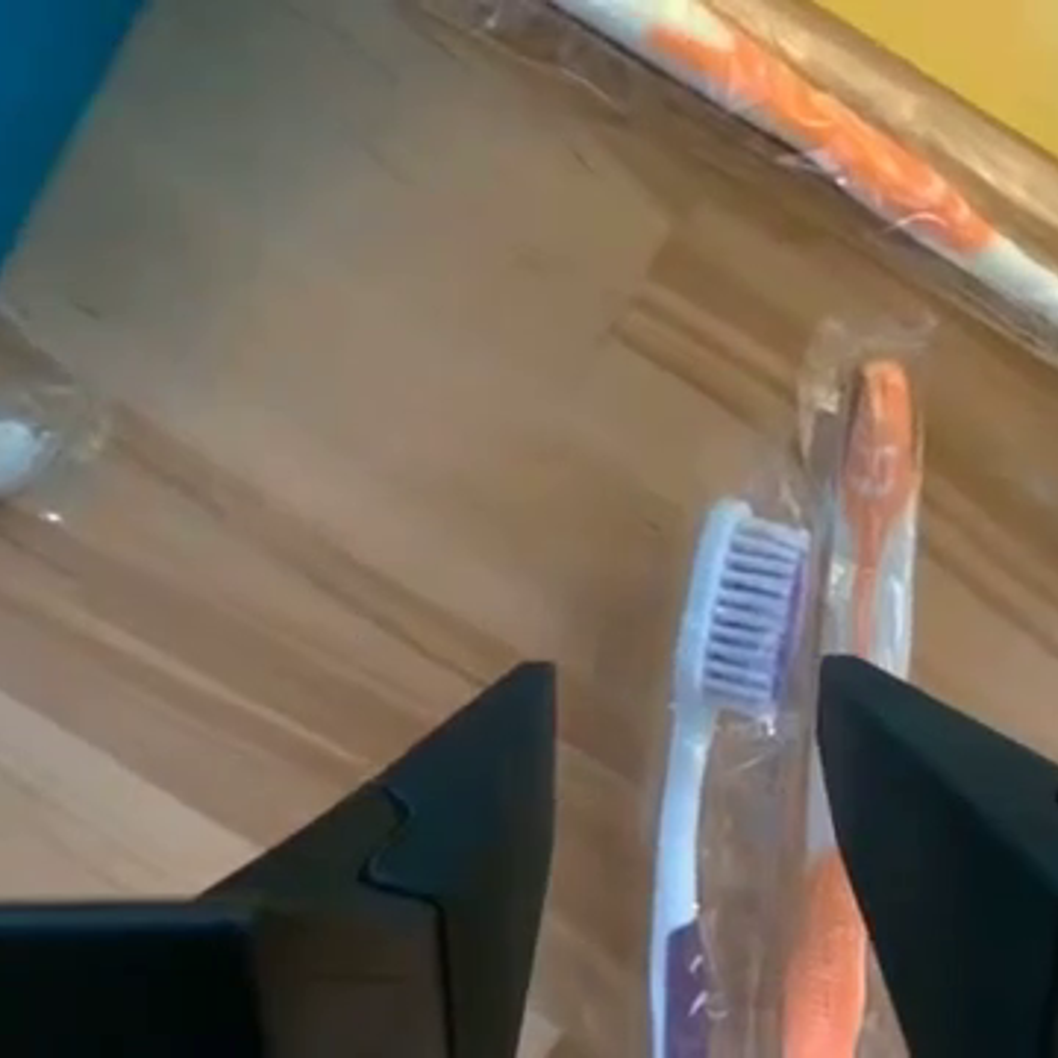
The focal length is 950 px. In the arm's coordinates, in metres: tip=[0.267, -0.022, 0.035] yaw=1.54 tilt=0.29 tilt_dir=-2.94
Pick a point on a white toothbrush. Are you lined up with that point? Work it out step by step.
White toothbrush: at (753, 553)
Where the gripper would land: (698, 624)
Gap right in the image ~ 0.009 m
Gap up in the image ~ 0.011 m
Image right, in the arm's axes = (cos(yaw), sin(yaw)) = (cos(1.54), sin(1.54)) = (0.031, 1.000)
Image up, in the arm's axes = (-sin(yaw), cos(yaw)) = (-1.000, 0.031)
Move = gap right * image right + gap up * image up = 0.009 * (0.031, 1.000) + 0.011 * (-1.000, 0.031) = (-0.011, 0.009) m
Target = tip + move = (0.267, -0.022) + (-0.011, 0.009) = (0.256, -0.013) m
Distance to move = sqrt((-0.011)**2 + 0.009**2) = 0.014 m
Lined up (within 0.02 m)? 0.014 < 0.02, so yes
